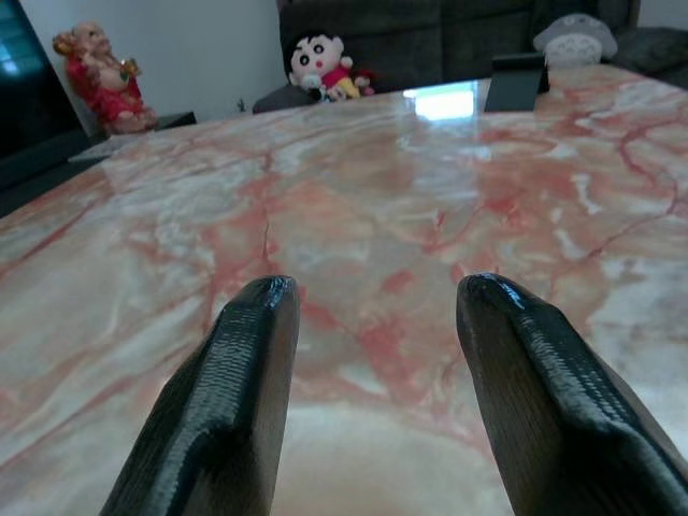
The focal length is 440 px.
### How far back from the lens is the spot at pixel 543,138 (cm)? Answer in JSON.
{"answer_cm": 46.7}

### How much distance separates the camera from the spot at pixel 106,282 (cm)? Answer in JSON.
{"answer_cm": 36.0}

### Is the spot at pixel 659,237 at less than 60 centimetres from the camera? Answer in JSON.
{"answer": true}

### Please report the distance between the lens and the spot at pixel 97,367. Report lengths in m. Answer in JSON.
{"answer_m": 0.268}

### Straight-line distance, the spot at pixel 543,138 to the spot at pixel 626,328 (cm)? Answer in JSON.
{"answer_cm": 29.9}

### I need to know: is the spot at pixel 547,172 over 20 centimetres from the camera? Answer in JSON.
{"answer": true}

